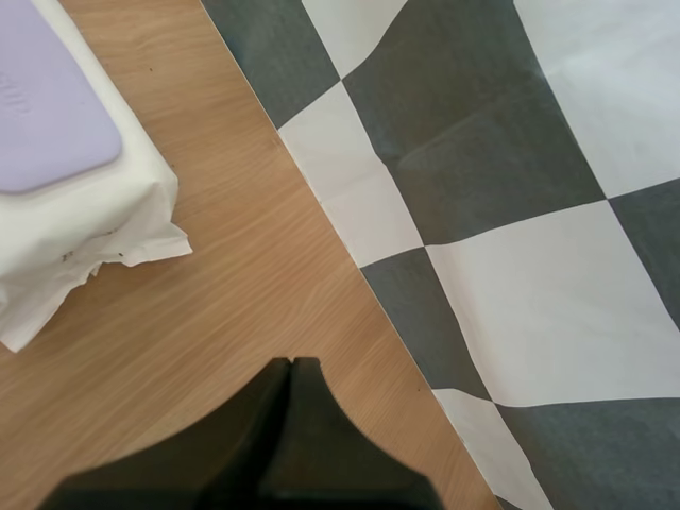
Q1. How far does the spot at pixel 438,194 lie from the point of view of this shot?
A1. 12.2 inches

Q2. Which is more close to camera, the spot at pixel 545,277 or the spot at pixel 369,160?
A2. the spot at pixel 545,277

Q3. Can you tell how far the spot at pixel 546,339 is from the camera?
A3. 12.0 inches

Q4. I wonder if the spot at pixel 3,222 is further away from the camera than the spot at pixel 193,357. (yes/no)
A4. no

Q5. Distance of the spot at pixel 445,364 from camera < 20 inches? (yes/no)
A5. yes

